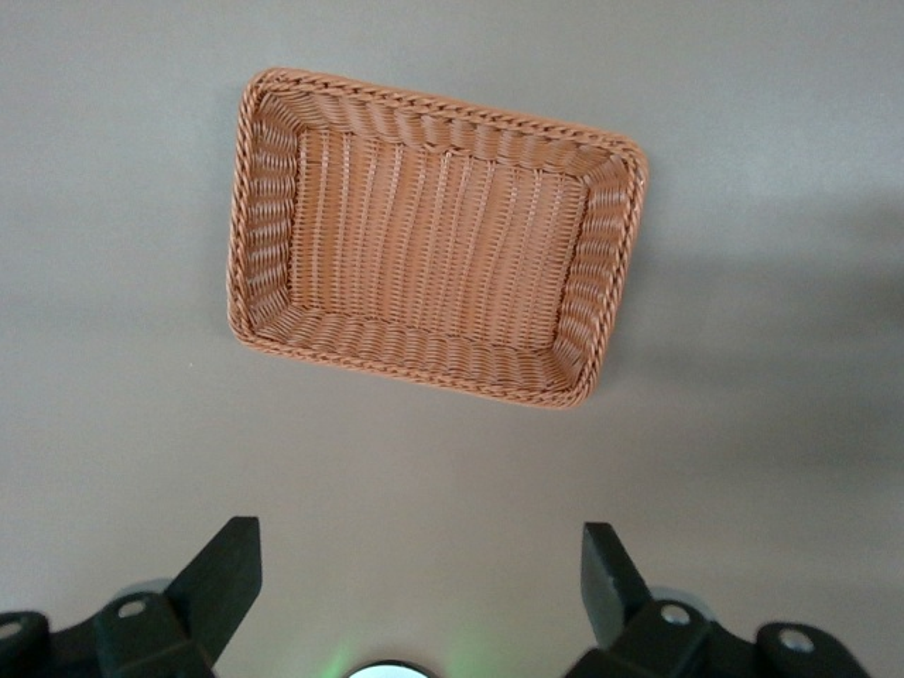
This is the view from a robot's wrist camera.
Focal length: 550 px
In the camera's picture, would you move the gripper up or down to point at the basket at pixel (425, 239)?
Go up to aim at the basket.

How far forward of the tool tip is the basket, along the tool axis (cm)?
37.8 cm.

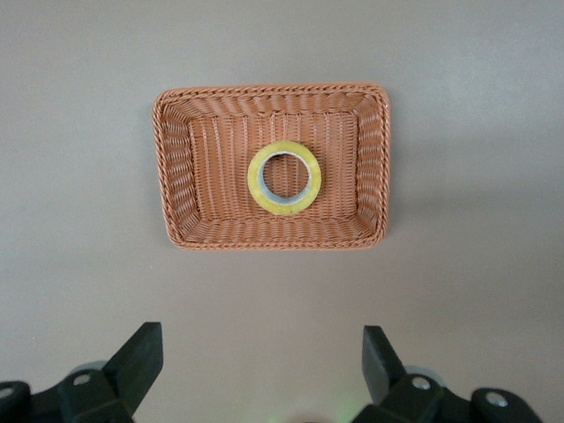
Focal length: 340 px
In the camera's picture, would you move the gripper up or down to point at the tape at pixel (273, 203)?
Go up to aim at the tape.

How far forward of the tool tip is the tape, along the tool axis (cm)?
37.3 cm.

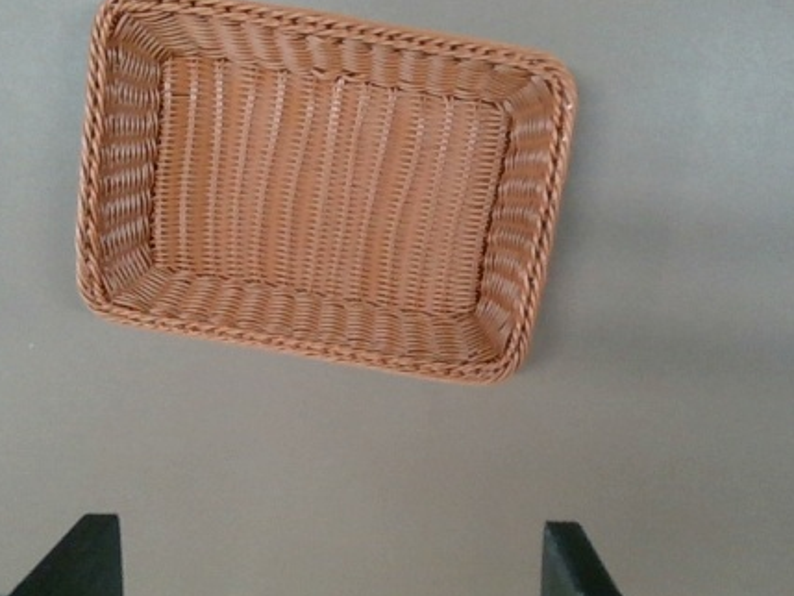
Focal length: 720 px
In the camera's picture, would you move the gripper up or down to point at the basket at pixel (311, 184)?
Go up to aim at the basket.

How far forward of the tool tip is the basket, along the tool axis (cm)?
42.1 cm.

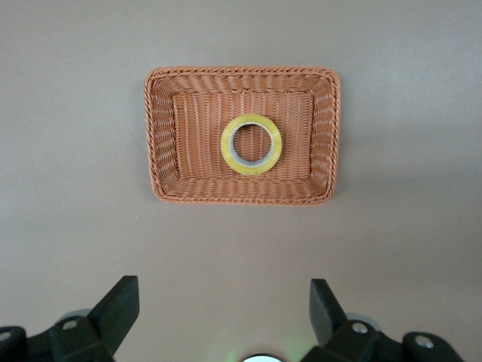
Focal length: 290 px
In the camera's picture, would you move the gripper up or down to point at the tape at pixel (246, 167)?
Go up to aim at the tape.

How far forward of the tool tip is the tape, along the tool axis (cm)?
39.1 cm.

